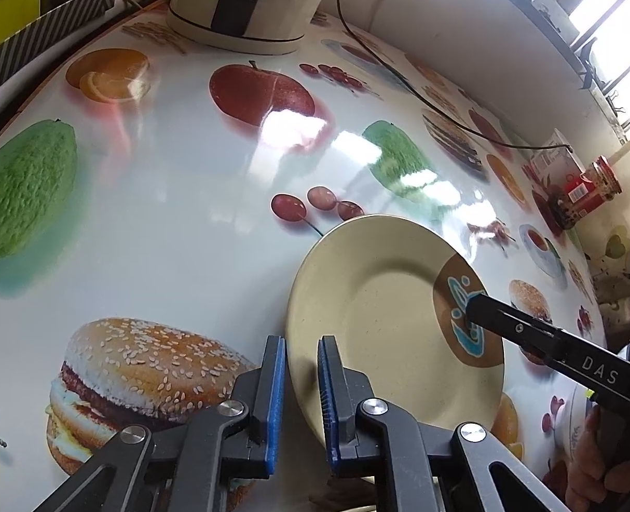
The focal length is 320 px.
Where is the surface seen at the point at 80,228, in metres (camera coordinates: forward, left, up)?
(0.120, 0.109, 0.014)

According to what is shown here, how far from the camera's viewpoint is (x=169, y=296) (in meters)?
0.128

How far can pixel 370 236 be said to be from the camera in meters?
0.166

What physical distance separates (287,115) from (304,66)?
9.0 cm

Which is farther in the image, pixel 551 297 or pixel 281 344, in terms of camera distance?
pixel 551 297

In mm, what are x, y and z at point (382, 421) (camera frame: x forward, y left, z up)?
(70, -17, -41)

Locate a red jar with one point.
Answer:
[596, 184]

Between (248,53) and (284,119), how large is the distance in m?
0.094

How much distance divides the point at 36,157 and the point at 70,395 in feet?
0.420

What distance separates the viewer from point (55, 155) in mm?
126

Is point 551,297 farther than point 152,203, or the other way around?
point 551,297

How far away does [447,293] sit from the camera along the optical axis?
183mm

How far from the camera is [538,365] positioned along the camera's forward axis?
22.6 centimetres

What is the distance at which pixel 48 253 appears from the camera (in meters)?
0.108

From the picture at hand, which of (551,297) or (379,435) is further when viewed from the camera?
(551,297)

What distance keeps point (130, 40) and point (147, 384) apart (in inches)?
10.25

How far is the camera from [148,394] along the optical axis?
0.107m

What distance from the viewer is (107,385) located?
10.0 centimetres

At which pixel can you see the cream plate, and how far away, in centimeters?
(378, 311), 16.0 centimeters
